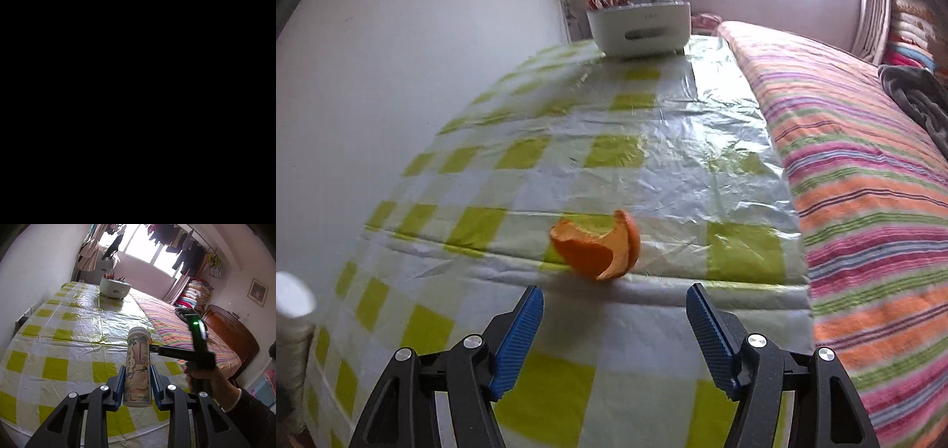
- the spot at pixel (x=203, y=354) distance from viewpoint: 17.5 cm
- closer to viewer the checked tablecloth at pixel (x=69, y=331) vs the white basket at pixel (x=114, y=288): The checked tablecloth
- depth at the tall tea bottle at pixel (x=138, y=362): 11.2 cm
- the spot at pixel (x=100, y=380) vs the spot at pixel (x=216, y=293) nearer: The spot at pixel (x=100, y=380)
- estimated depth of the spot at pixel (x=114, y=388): 8.1 cm
